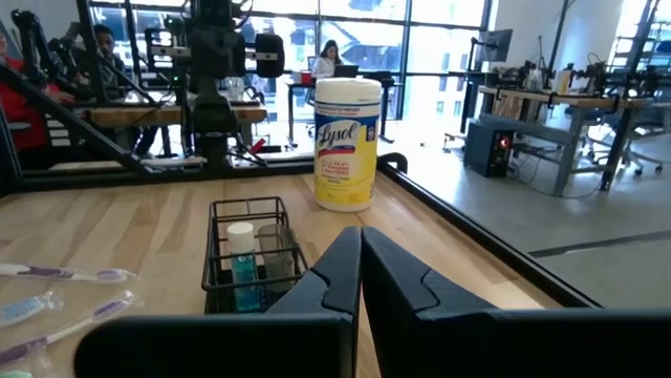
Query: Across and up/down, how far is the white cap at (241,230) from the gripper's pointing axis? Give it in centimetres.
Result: 9.3 cm to the left / 9.0 cm down
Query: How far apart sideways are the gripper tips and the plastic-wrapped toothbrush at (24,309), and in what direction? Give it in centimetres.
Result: 30.8 cm to the left
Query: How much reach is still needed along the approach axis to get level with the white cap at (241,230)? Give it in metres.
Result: Approximately 0.176 m
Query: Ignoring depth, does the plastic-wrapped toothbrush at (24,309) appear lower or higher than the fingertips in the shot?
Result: Lower
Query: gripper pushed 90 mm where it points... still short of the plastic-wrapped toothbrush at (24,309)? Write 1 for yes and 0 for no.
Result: 1
